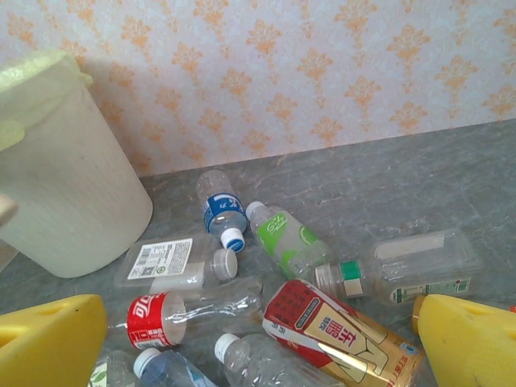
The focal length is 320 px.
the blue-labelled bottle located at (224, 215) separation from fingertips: 14.6 inches
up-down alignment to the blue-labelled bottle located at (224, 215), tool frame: down by 6.4 inches
